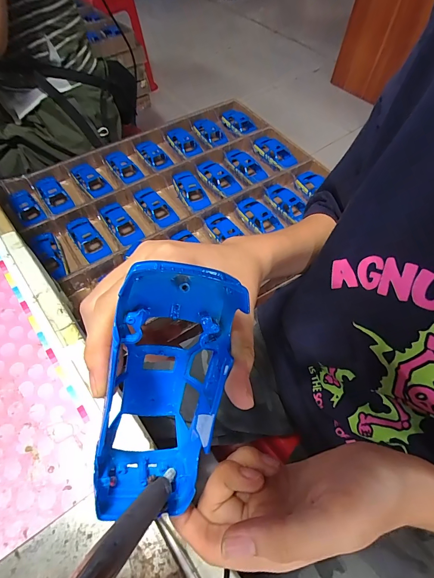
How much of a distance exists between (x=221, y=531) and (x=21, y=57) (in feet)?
2.721

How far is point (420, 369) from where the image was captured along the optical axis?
0.226 metres

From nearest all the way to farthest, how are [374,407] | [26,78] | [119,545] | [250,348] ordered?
[119,545] → [250,348] → [374,407] → [26,78]

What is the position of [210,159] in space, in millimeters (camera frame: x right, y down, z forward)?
(-15, -303, 720)

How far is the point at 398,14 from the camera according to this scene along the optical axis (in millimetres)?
1664

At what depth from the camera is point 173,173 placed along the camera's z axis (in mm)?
686

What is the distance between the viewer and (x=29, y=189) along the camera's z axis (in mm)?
648

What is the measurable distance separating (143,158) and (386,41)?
191.4 cm

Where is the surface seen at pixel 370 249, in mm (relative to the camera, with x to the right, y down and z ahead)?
(122, -32, 244)

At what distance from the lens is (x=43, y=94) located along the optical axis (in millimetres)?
651

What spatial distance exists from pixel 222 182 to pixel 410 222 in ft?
1.823

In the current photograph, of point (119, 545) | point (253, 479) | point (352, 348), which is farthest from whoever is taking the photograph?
point (352, 348)

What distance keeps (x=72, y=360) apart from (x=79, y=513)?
4.29 inches

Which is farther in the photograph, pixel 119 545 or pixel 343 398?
pixel 343 398

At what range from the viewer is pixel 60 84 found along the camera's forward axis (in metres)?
0.663

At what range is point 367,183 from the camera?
229mm

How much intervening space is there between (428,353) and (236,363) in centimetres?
16.6

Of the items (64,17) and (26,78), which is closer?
(64,17)

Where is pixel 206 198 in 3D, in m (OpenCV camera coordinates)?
(-0.023, -0.196, 0.664)

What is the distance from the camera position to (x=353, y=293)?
0.271 m

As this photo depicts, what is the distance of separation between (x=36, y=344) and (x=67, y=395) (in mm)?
55

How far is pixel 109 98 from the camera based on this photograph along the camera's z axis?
2.470 feet

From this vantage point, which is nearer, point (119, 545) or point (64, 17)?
point (119, 545)
